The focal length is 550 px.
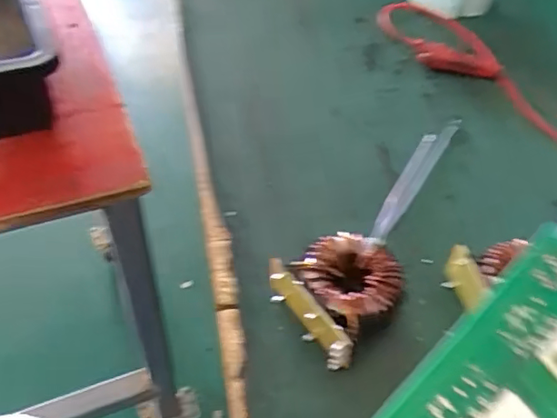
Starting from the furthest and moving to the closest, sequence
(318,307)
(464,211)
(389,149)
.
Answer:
(389,149) → (464,211) → (318,307)

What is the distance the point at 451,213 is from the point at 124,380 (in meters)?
0.582

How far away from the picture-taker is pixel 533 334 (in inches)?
8.22

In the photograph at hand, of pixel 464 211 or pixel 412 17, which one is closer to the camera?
pixel 464 211

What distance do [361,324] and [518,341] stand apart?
0.151 m

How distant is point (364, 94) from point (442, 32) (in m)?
0.146

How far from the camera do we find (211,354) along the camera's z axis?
115.1 cm

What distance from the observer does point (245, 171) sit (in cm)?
47.7

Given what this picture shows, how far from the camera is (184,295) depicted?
1.363m

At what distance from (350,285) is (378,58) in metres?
0.319

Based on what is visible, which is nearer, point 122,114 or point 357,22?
point 122,114

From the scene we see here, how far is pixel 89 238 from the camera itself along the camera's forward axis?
1.173 metres

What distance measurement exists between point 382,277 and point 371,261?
14mm

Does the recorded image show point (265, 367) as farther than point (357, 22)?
No

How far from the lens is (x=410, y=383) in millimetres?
199

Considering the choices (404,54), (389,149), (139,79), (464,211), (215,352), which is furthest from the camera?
(139,79)

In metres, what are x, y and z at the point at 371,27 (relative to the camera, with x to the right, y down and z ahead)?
(0.105, -0.205, 0.623)

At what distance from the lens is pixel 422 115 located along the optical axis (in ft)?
1.770

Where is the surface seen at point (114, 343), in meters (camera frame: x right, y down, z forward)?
(-0.364, 0.299, 1.244)

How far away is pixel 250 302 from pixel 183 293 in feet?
3.304

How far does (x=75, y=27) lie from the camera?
0.582m

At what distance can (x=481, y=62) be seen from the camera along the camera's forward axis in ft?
1.852

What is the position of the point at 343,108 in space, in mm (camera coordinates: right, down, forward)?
(63, -98, 540)
